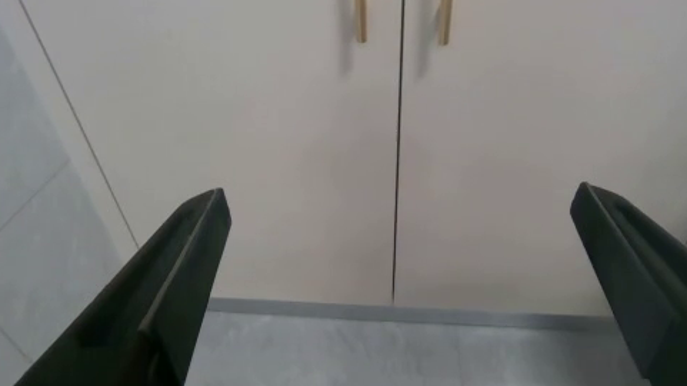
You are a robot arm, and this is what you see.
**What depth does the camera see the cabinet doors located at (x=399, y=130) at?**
About 549 millimetres from the camera.

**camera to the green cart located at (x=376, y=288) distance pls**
I don't see the green cart anywhere in the frame.

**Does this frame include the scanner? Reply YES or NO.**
NO

